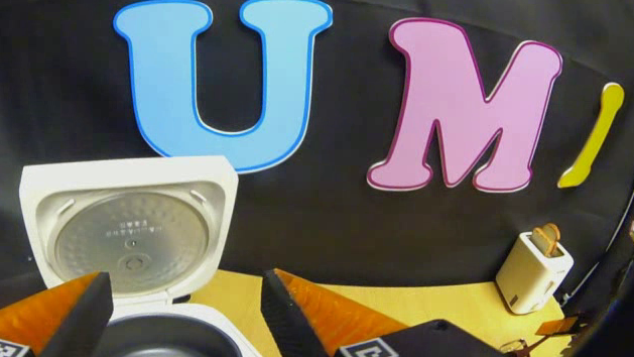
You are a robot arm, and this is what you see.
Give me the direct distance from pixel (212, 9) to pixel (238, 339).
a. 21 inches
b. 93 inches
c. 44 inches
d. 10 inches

a

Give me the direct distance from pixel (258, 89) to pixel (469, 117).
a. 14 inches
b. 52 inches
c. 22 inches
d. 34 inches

a

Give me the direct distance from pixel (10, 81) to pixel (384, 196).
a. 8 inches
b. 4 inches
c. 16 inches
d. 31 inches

d

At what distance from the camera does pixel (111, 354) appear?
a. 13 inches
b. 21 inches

a

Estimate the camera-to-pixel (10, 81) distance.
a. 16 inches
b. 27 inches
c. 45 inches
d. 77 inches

a

